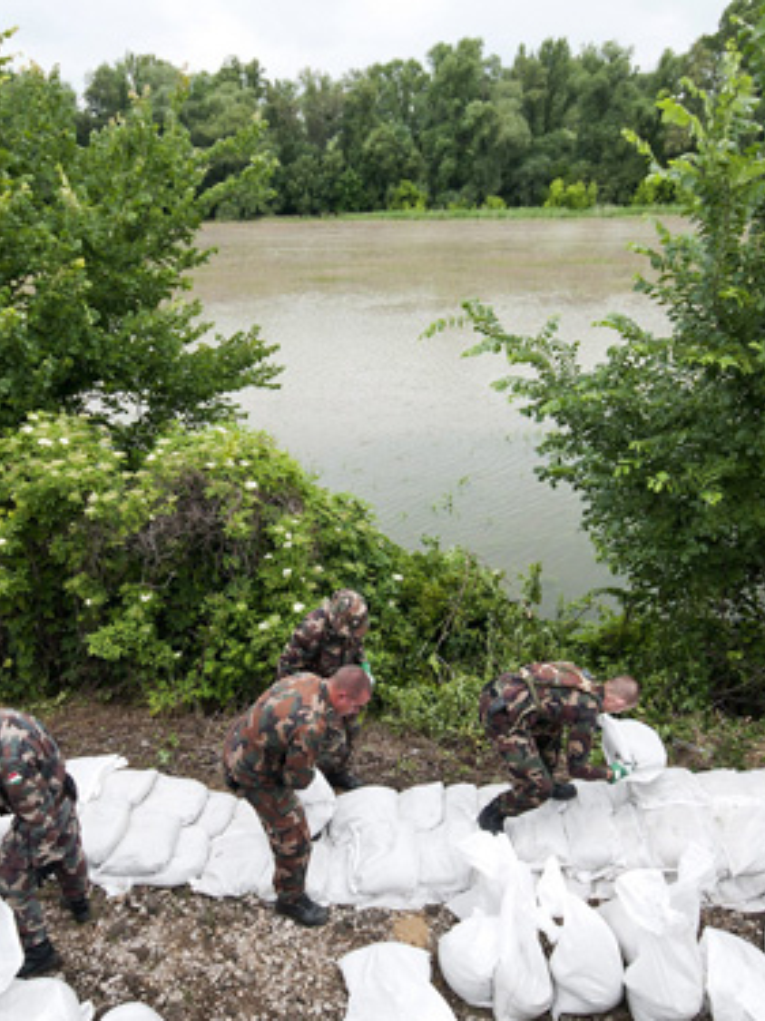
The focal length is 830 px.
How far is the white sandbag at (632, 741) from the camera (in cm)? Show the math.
Edge pixels: (601, 746), (665, 746)
Physical size ≈ 28.1 cm
Apparent size = 665 − 601 = 64 px
Distance = focal length × physical size ÷ apparent size = 830 × 28.1 ÷ 64 = 364.4 cm
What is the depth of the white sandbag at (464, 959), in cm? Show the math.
Edge pixels: (478, 909), (467, 1004)
Physical size ≈ 34.2 cm
Apparent size = √((478 − 467)² + (1004 − 909)²) = 96 px
Distance = focal length × physical size ÷ apparent size = 830 × 34.2 ÷ 96 = 295.7 cm
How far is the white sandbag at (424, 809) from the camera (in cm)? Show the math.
Edge pixels: (423, 784), (423, 831)
Physical size ≈ 21.1 cm
Apparent size = 831 − 784 = 47 px
Distance = focal length × physical size ÷ apparent size = 830 × 21.1 ÷ 47 = 372.6 cm
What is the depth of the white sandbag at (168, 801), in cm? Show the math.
Edge pixels: (135, 811), (209, 791)
Physical size ≈ 34.9 cm
Apparent size = √((209 − 135)² + (811 − 791)²) = 77 px
Distance = focal length × physical size ÷ apparent size = 830 × 34.9 ÷ 77 = 376.2 cm
